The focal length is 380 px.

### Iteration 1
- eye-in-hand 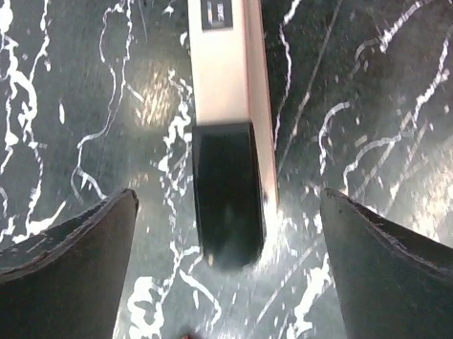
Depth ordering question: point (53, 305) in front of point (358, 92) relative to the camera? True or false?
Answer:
true

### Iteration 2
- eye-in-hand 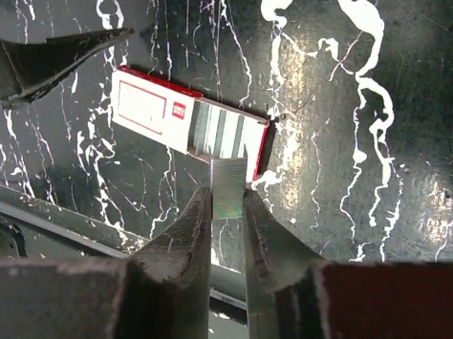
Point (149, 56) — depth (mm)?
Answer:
about 251mm

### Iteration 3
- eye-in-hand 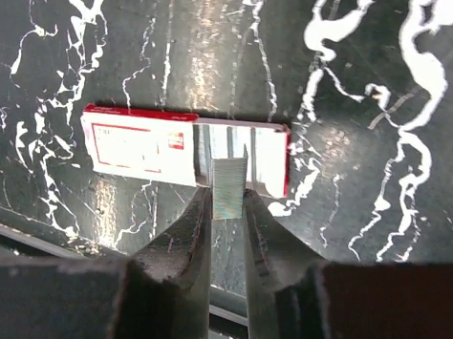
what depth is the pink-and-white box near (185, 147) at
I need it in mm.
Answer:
about 202mm

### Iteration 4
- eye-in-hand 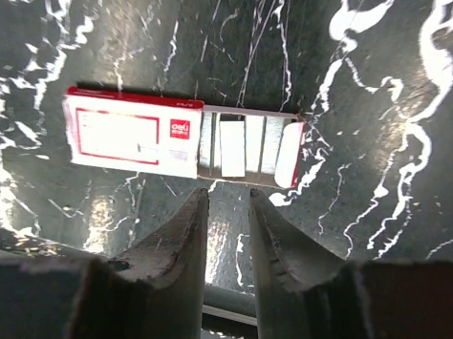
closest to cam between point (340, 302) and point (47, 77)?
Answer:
point (340, 302)
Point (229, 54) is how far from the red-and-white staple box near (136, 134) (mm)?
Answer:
about 61mm

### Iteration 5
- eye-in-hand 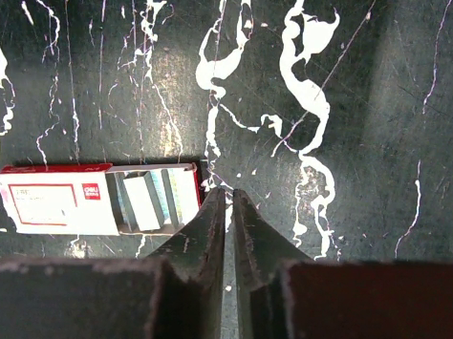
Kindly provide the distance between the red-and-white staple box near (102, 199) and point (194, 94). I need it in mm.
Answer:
about 77mm
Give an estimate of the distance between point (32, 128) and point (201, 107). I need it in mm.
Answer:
about 101mm
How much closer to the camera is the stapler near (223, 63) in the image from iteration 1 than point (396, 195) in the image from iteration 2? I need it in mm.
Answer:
40mm
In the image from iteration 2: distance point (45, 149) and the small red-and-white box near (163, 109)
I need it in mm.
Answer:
about 171mm
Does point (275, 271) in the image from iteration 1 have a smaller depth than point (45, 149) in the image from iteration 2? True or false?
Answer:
true
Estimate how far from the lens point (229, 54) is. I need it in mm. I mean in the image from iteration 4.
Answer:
about 175mm
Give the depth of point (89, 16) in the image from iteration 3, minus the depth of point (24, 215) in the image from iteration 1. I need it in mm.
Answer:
-48mm
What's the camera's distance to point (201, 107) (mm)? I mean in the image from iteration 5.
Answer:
about 184mm
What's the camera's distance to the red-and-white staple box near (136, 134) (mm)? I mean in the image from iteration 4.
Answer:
about 188mm
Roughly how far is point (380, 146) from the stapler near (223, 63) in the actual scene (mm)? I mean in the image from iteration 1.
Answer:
about 99mm
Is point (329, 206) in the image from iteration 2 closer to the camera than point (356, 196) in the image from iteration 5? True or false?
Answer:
false
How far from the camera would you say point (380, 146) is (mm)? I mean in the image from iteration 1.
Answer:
about 197mm
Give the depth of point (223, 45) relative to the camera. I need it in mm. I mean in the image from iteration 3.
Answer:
about 181mm
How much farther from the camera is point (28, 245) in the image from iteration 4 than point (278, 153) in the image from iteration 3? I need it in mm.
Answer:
88mm
